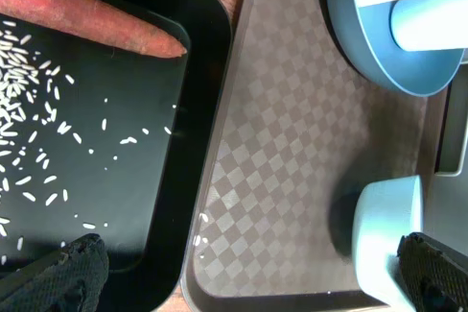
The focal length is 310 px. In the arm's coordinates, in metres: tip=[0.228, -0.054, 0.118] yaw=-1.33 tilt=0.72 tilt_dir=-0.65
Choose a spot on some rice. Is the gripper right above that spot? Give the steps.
Rice: at (0, 139)
Going straight down, the gripper lands at: (140, 188)
Gap right in the picture ≈ -0.069 m
Gap up in the picture ≈ 0.031 m
Picture right, in the arm's axes = (cos(yaw), sin(yaw)) = (cos(-1.33), sin(-1.33)) = (0.238, -0.971)
Picture up, in the arm's axes = (-sin(yaw), cos(yaw)) = (0.971, 0.238)
Move = gap right * picture right + gap up * picture up = -0.069 * (0.238, -0.971) + 0.031 * (0.971, 0.238) = (0.014, 0.074) m
Target = tip + move = (0.228, -0.054) + (0.014, 0.074) = (0.242, 0.020) m
Distance to move = sqrt(0.014^2 + 0.074^2) = 0.075 m
Lined up (within 0.02 m)? 0.075 >= 0.02, so no
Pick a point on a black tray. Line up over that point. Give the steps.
Black tray: at (134, 72)
Going straight down, the gripper lands at: (140, 188)
Gap right in the picture ≈ -0.003 m
Gap up in the picture ≈ 0.072 m
Picture right, in the arm's axes = (cos(yaw), sin(yaw)) = (cos(-1.33), sin(-1.33)) = (0.238, -0.971)
Picture up, in the arm's axes = (-sin(yaw), cos(yaw)) = (0.971, 0.238)
Move = gap right * picture right + gap up * picture up = -0.003 * (0.238, -0.971) + 0.072 * (0.971, 0.238) = (0.069, 0.020) m
Target = tip + move = (0.228, -0.054) + (0.069, 0.020) = (0.297, -0.034) m
Distance to move = sqrt(0.069^2 + 0.020^2) = 0.072 m
Already lined up (within 0.02 m)? 0.072 >= 0.02, so no
